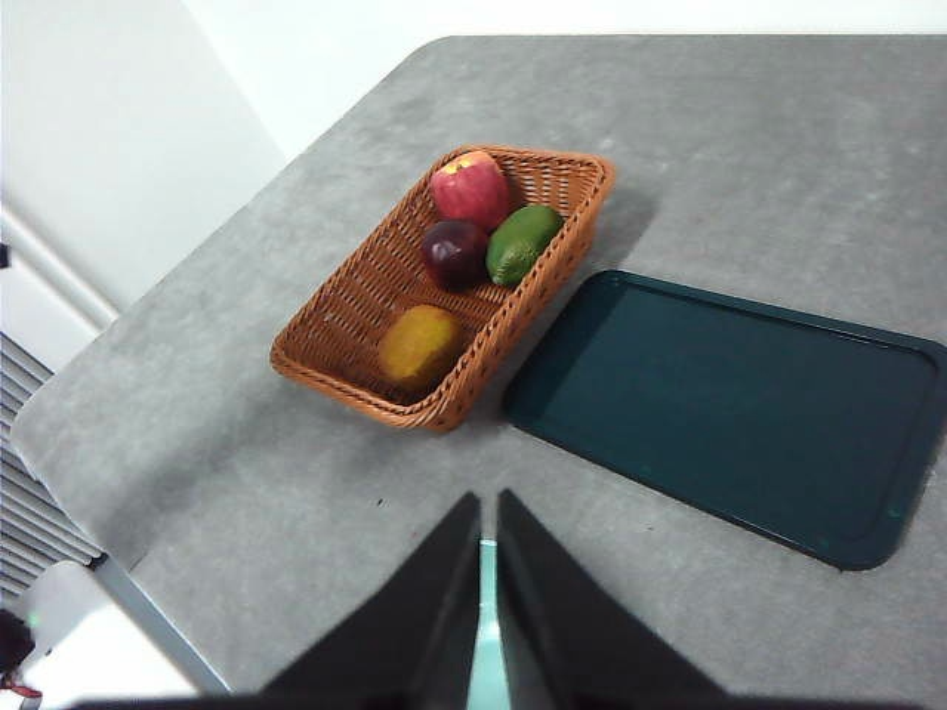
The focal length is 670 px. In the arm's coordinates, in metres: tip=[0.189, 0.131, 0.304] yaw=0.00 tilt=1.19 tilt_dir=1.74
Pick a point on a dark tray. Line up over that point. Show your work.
Dark tray: at (740, 414)
Spot straight below the gripper: below the image
Error right in the image ≈ 0.071 m
Error up in the image ≈ 0.214 m
Image right, in the arm's axes = (cos(yaw), sin(yaw)) = (cos(0.00), sin(0.00)) = (1.000, 0.000)
Image up, in the arm's axes = (-sin(yaw), cos(yaw)) = (0.000, 1.000)
Move = error right * image right + error up * image up = 0.071 * (1.000, 0.000) + 0.214 * (0.000, 1.000) = (0.071, 0.214) m
New position = tip + move = (0.189, 0.131) + (0.071, 0.214) = (0.260, 0.345) m
Length of the move = sqrt(0.071^2 + 0.214^2) = 0.225 m
Lined up to begin with (within 0.02 m)? 0.225 >= 0.02, so no
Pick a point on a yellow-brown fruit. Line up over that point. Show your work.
Yellow-brown fruit: at (418, 345)
Spot straight below the gripper: below the image
Error right in the image ≈ -0.137 m
Error up in the image ≈ 0.295 m
Image right, in the arm's axes = (cos(yaw), sin(yaw)) = (cos(0.00), sin(0.00)) = (1.000, 0.000)
Image up, in the arm's axes = (-sin(yaw), cos(yaw)) = (0.000, 1.000)
Move = error right * image right + error up * image up = -0.137 * (1.000, 0.000) + 0.295 * (0.000, 1.000) = (-0.137, 0.295) m
New position = tip + move = (0.189, 0.131) + (-0.137, 0.295) = (0.052, 0.426) m
Length of the move = sqrt((-0.137)^2 + 0.295^2) = 0.325 m
Lined up to begin with (within 0.02 m)? 0.325 >= 0.02, so no
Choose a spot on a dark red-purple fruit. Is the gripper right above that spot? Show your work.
Dark red-purple fruit: at (455, 252)
Spot straight below the gripper: below the image
Error right in the image ≈ -0.105 m
Error up in the image ≈ 0.381 m
Image right, in the arm's axes = (cos(yaw), sin(yaw)) = (cos(0.00), sin(0.00)) = (1.000, 0.000)
Image up, in the arm's axes = (-sin(yaw), cos(yaw)) = (0.000, 1.000)
Move = error right * image right + error up * image up = -0.105 * (1.000, 0.000) + 0.381 * (0.000, 1.000) = (-0.105, 0.381) m
New position = tip + move = (0.189, 0.131) + (-0.105, 0.381) = (0.084, 0.512) m
Length of the move = sqrt((-0.105)^2 + 0.381^2) = 0.395 m
Lined up (within 0.02 m)? 0.395 >= 0.02, so no
